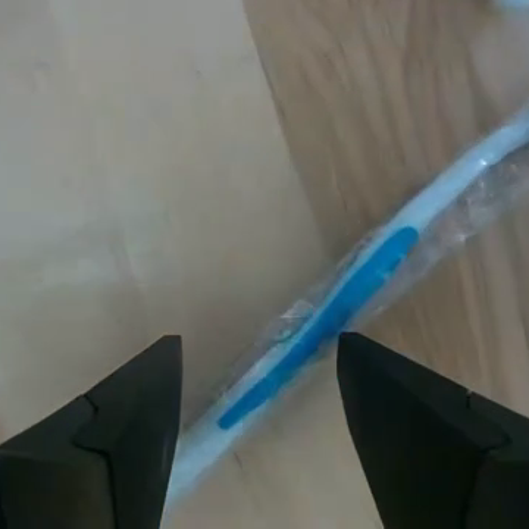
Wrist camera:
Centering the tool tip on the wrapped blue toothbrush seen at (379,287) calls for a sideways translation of 26 mm right.
